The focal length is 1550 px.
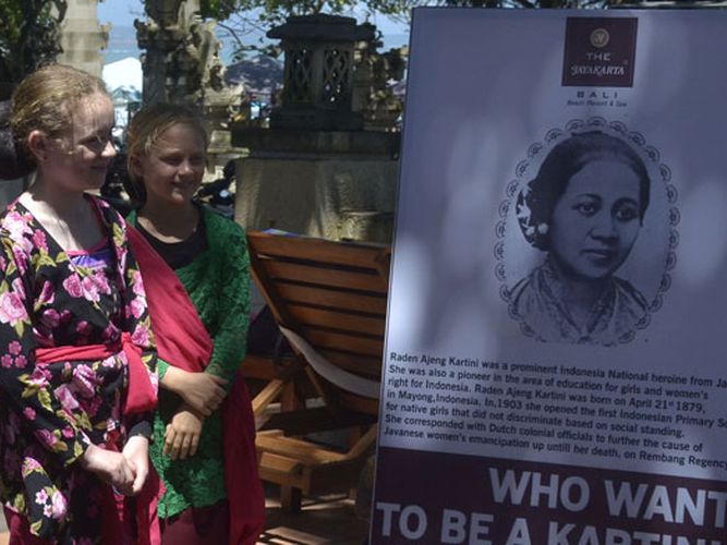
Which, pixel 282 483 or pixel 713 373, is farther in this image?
pixel 282 483

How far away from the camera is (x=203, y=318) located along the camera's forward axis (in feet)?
12.4

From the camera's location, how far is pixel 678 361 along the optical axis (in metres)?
3.44

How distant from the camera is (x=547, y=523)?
140 inches

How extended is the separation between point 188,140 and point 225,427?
71 cm

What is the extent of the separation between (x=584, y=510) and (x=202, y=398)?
93 centimetres

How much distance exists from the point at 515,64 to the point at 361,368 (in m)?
2.38

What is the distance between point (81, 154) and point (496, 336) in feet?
3.46

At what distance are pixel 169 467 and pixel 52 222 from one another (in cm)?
85

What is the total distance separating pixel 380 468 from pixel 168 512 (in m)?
0.53

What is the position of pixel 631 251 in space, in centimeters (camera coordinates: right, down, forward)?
(60, -5, 347)

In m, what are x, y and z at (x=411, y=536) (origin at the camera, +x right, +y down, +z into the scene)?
(0.11, 0.62, 3.63)

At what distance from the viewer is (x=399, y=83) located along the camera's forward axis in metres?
30.7

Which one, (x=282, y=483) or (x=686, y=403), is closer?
(x=686, y=403)

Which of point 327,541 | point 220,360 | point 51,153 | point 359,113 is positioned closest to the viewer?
point 51,153

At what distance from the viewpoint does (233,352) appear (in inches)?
147

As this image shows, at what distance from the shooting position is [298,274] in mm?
5674

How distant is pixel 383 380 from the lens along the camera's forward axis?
3648 millimetres

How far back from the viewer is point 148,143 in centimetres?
379

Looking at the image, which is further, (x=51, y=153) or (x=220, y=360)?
(x=220, y=360)

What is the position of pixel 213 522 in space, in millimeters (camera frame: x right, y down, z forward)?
(-369, 614, 3813)

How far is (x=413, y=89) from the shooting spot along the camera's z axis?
12.0 ft

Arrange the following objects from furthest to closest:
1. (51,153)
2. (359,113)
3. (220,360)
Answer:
(359,113) > (220,360) > (51,153)
